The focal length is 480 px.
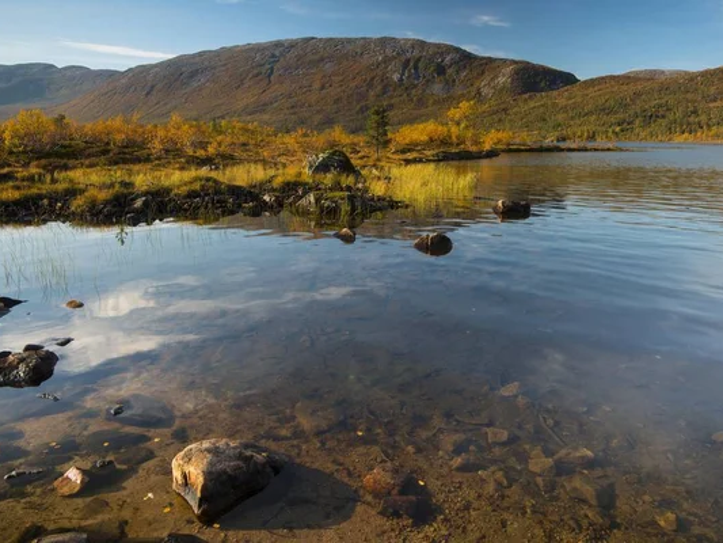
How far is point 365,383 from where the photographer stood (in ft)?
24.4

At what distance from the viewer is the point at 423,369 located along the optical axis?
7.87 metres

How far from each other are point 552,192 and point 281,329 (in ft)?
97.5

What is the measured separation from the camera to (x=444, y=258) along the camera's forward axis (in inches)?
601

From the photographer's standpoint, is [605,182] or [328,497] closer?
[328,497]

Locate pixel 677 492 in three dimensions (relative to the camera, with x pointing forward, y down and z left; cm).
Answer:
(518, 235, -337)

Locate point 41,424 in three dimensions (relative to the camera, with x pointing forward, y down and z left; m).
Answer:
(6.35, 2.03, 4.26)

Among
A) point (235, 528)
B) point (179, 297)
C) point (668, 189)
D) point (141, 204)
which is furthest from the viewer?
point (668, 189)

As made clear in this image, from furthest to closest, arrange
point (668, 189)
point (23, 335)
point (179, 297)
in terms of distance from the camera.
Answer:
point (668, 189) > point (179, 297) > point (23, 335)

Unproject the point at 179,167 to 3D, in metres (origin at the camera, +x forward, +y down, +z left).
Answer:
(39.53, -8.57, 15.01)

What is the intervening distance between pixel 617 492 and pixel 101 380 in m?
7.27

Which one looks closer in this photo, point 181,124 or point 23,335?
point 23,335

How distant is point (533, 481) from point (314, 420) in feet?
9.20

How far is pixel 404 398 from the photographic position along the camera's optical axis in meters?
7.01

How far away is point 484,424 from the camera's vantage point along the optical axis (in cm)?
638

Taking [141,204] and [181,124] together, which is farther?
[181,124]

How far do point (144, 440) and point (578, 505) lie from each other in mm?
5067

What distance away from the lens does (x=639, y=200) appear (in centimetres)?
2911

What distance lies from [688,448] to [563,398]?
5.13ft

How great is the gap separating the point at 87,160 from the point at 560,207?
124ft

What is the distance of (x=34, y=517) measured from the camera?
472 centimetres

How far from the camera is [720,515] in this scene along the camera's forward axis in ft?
15.9

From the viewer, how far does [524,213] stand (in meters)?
24.0
